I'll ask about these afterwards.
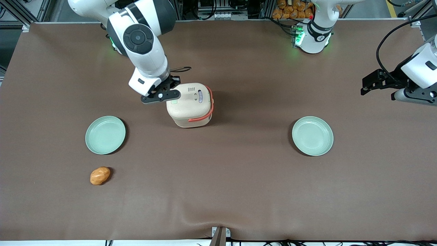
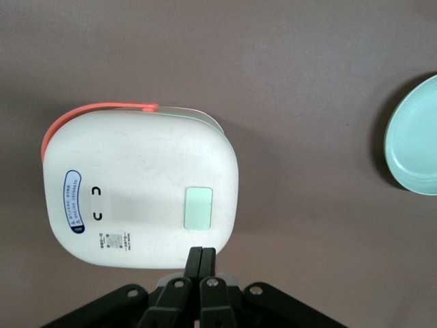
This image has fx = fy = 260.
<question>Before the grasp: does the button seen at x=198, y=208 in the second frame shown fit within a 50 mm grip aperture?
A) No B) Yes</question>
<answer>B</answer>
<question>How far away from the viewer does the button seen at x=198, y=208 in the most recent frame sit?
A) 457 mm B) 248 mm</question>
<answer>B</answer>
